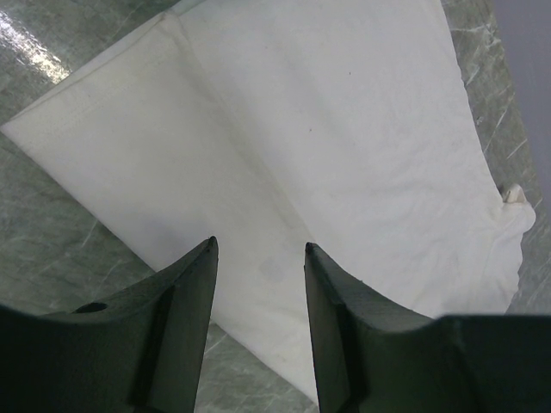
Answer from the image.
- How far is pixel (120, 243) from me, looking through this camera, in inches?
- About 8.8 in.
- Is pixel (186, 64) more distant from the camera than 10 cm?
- Yes.
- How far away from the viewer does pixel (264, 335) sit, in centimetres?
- About 30.7 cm.
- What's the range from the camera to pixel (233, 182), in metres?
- About 0.260 m.
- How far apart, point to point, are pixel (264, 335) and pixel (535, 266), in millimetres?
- About 623 mm.
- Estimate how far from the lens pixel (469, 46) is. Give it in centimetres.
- About 39.3 cm.
